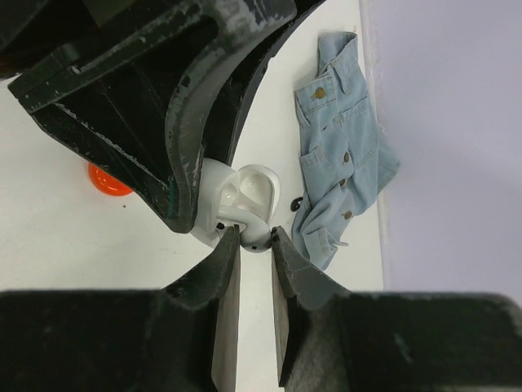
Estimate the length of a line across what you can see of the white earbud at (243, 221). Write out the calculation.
Actual span ≈ 2.5 cm
Edge pixels: (230, 206), (267, 249)
Span in the image = √((267 - 230)² + (249 - 206)²) = 57 px
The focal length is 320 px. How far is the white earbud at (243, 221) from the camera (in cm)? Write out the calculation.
Distance = focal length · actual span / span in the image = 320 · 2.5 / 57 = 14.0 cm
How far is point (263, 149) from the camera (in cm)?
45.2
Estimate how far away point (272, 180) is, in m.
0.147
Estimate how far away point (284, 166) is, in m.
0.489
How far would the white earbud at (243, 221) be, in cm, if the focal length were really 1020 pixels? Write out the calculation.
Distance = focal length · actual span / span in the image = 1020 · 2.5 / 57 = 44.7 cm
